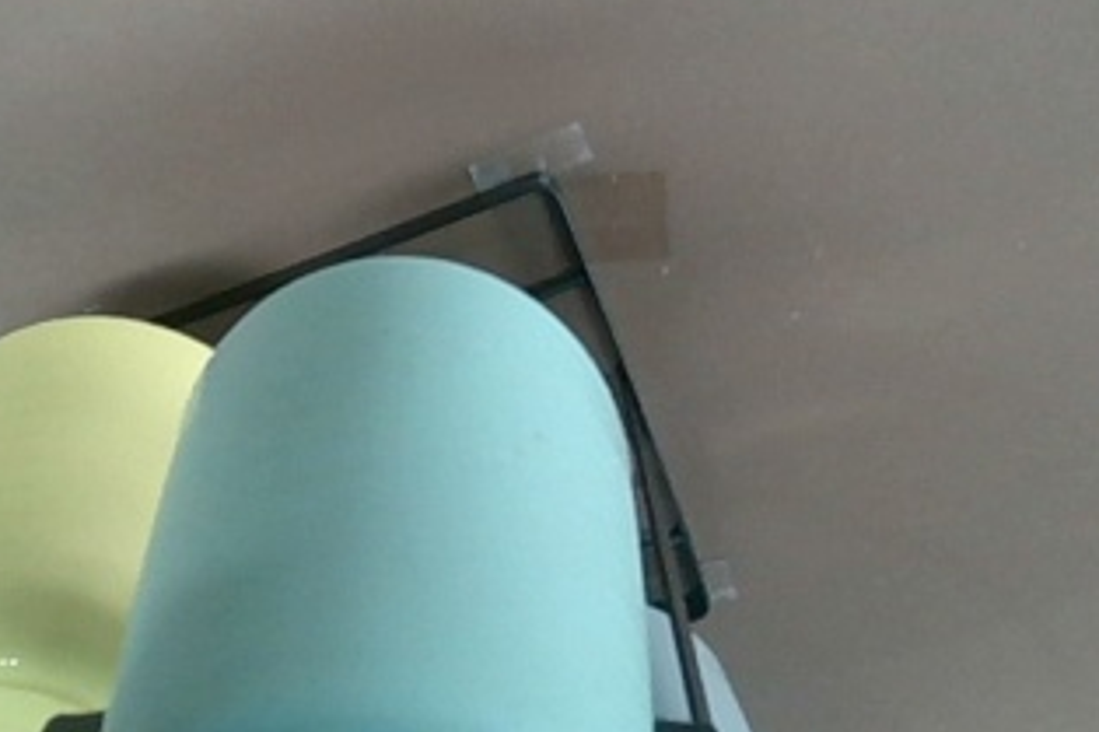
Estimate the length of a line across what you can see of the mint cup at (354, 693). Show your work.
Actual size ≈ 5.6 cm
Edge pixels: (113, 693), (649, 693)
Size in pixels = 649 − 113 = 536 px
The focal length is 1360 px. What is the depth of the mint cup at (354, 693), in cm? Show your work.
Distance from the camera = focal length × actual size / size in pixels = 1360 × 5.6 / 536 = 14.2 cm
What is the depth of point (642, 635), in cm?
15.9
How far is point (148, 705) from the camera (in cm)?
13.4
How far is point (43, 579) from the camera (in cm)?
20.9
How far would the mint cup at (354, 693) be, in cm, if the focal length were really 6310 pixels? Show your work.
Distance from the camera = focal length × actual size / size in pixels = 6310 × 5.6 / 536 = 65.9 cm
